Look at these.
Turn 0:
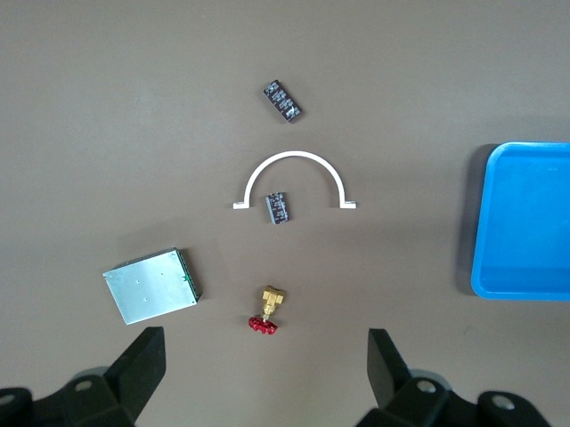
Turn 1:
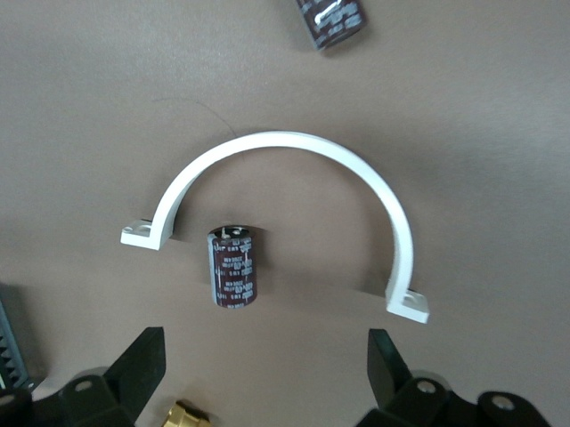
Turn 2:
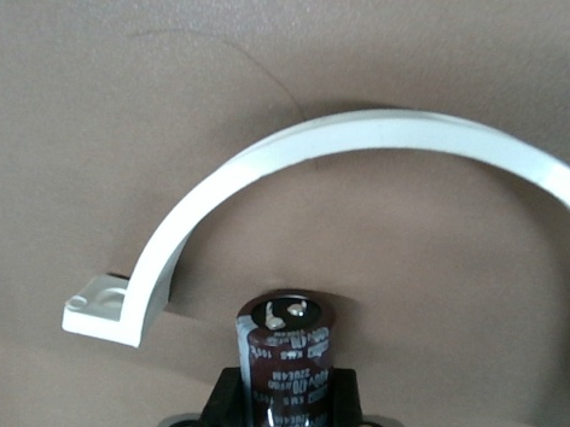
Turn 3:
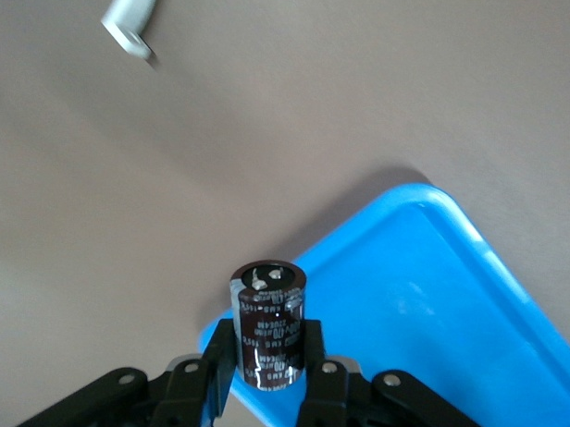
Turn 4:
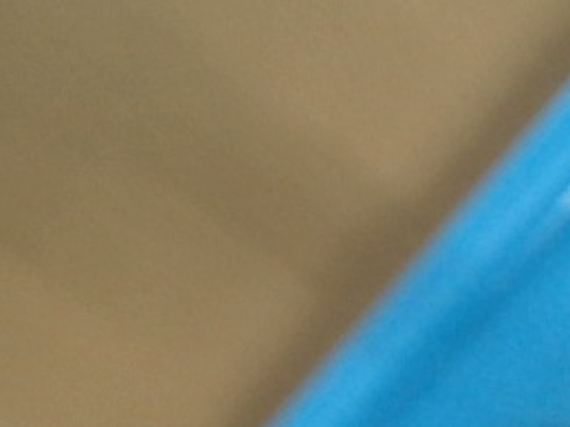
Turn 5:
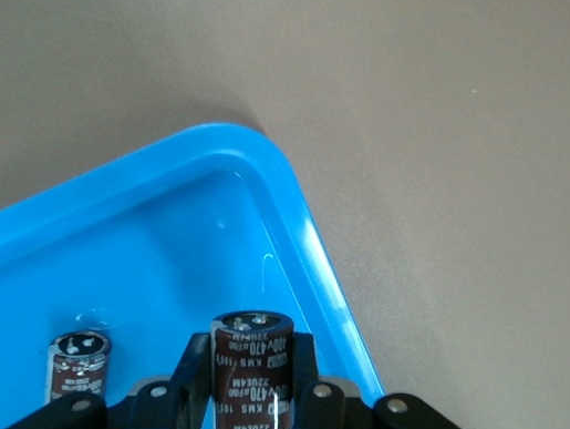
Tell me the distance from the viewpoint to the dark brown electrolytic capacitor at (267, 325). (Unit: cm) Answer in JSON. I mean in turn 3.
{"answer_cm": 13.4}
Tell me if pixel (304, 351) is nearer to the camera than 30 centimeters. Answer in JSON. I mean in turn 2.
{"answer": true}
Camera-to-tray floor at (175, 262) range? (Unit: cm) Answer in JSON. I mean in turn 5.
{"answer_cm": 22.8}
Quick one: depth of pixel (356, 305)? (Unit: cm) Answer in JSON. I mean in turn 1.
{"answer_cm": 24.3}
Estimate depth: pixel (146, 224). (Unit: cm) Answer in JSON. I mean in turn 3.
{"answer_cm": 33.3}
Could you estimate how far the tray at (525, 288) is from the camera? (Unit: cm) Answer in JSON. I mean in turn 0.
{"answer_cm": 58.9}
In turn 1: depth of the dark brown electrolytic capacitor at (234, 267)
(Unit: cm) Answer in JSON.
{"answer_cm": 21.0}
